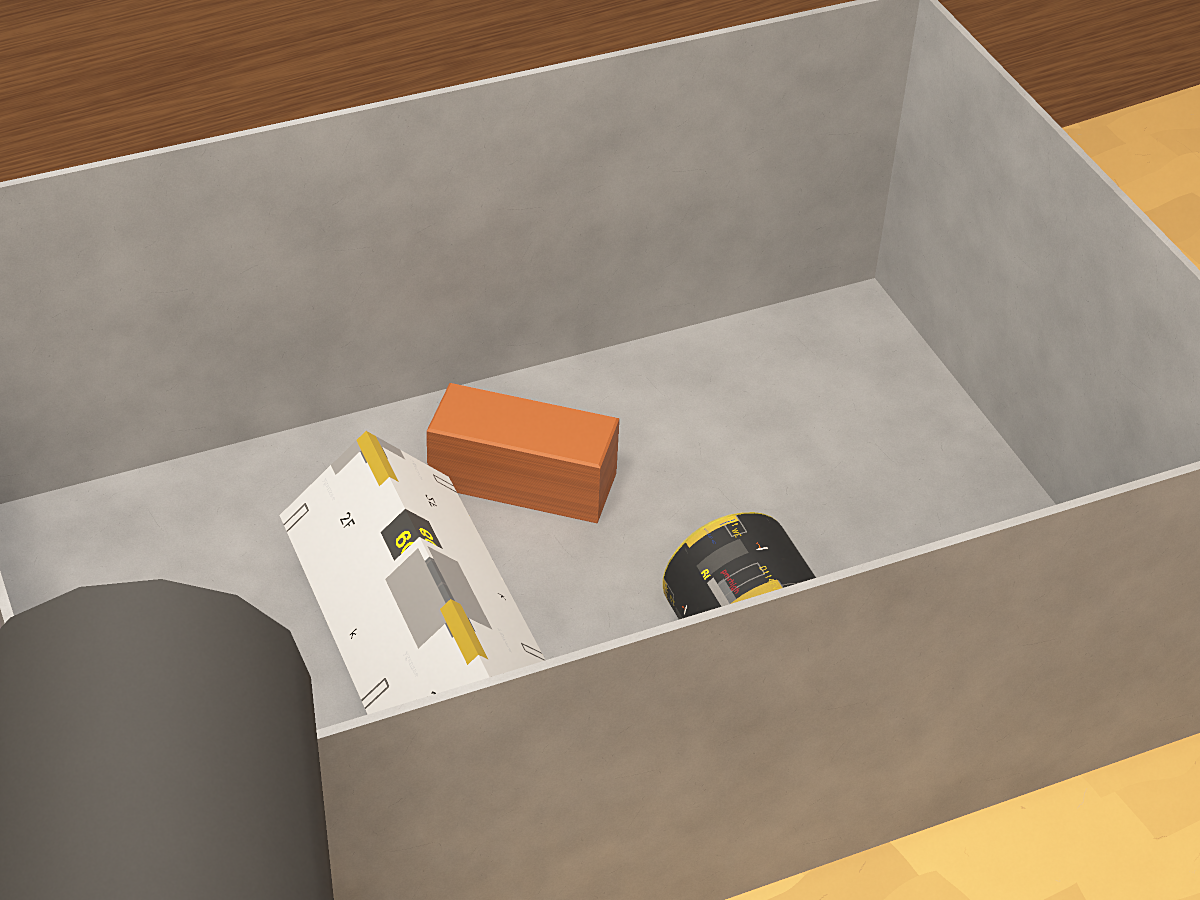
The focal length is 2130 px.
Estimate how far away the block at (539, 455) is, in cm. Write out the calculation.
Real size ≈ 11.1 cm
Endpoints: (426, 431), (616, 472)
Size in the image = √((616 - 426)² + (472 - 431)²) = 194 px
Depth = focal length × real size / size in the image = 2130 × 11.1 / 194 = 121.9 cm
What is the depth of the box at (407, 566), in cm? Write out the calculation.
Real size ≈ 9.6 cm
Endpoints: (319, 605), (479, 535)
Size in the image = √((479 - 319)² + (605 - 535)²) = 175 px
Depth = focal length × real size / size in the image = 2130 × 9.6 / 175 = 116.8 cm
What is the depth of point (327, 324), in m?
1.230
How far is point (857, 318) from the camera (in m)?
1.365
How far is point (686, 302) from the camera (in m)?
1.339
